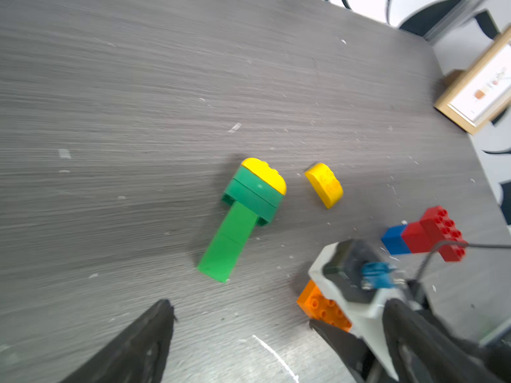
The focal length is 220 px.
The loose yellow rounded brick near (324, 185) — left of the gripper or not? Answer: No
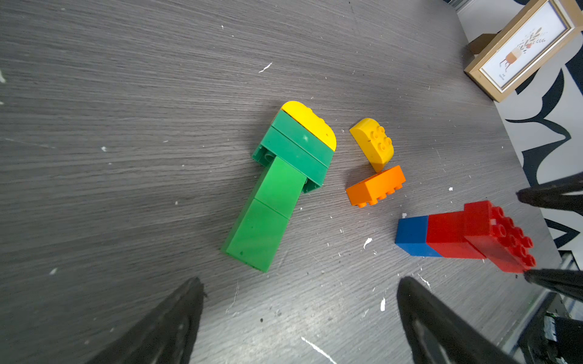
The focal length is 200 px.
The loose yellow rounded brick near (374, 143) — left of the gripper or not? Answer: No
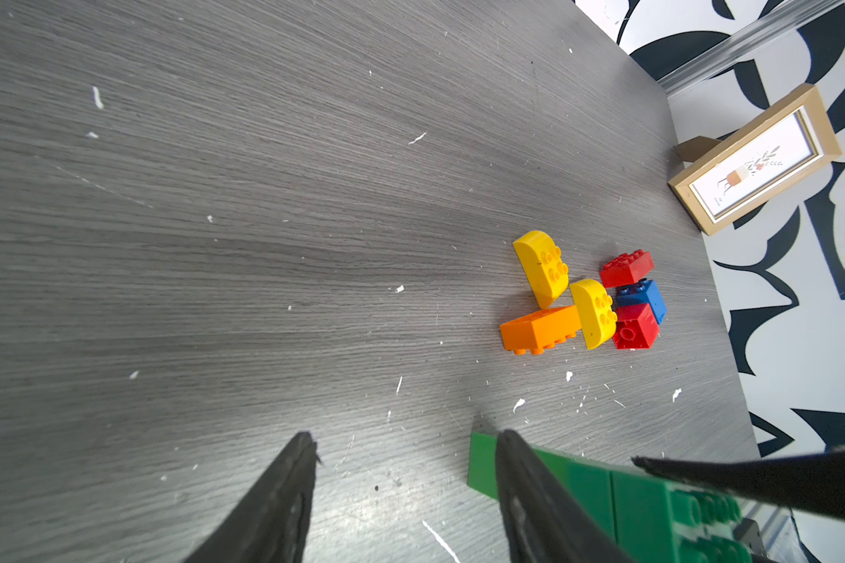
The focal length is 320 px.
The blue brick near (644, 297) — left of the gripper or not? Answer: No
